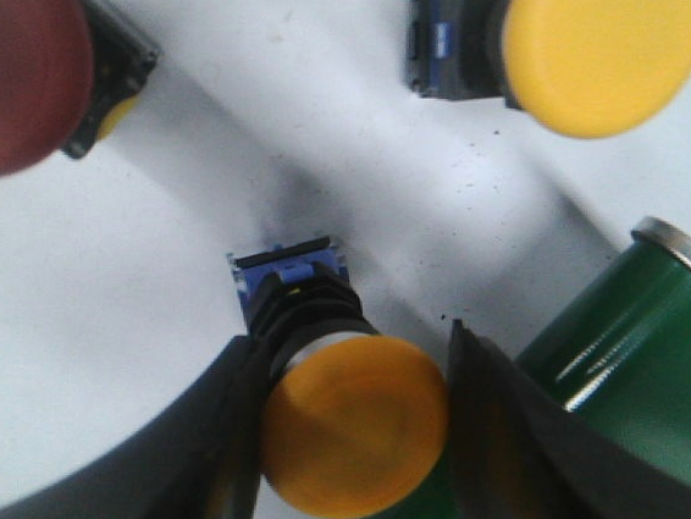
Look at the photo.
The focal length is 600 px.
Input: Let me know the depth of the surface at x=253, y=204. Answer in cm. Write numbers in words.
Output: eighteen centimetres
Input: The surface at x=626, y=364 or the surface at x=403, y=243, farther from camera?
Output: the surface at x=403, y=243
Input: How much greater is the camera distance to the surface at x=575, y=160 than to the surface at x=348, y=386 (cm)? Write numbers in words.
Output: eight centimetres
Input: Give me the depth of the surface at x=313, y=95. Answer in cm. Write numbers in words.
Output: seventeen centimetres
